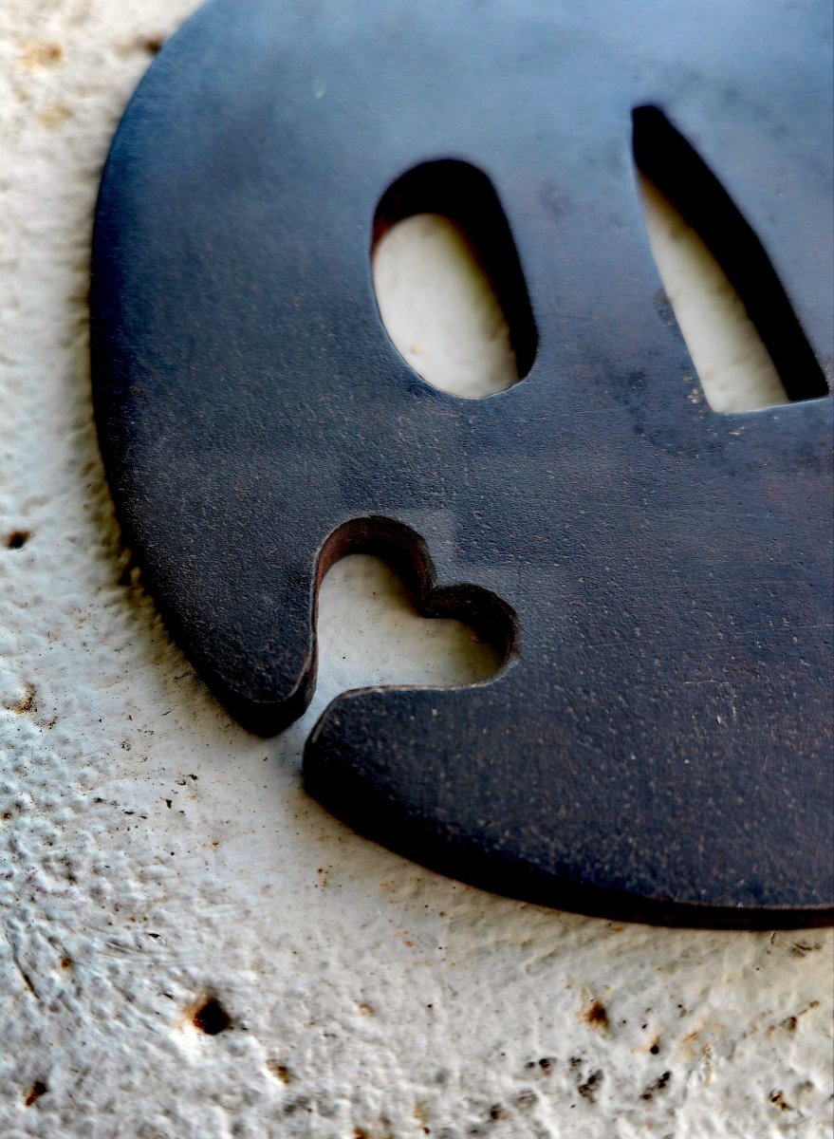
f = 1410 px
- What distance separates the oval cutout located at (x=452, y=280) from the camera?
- roughly 9.7 centimetres
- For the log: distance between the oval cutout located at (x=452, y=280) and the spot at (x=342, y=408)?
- roughly 1.7 centimetres
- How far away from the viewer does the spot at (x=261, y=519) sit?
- roughly 8.2 centimetres
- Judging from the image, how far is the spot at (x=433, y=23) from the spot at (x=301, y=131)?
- roughly 1.3 centimetres
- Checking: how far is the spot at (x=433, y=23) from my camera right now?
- roughly 9.8 centimetres
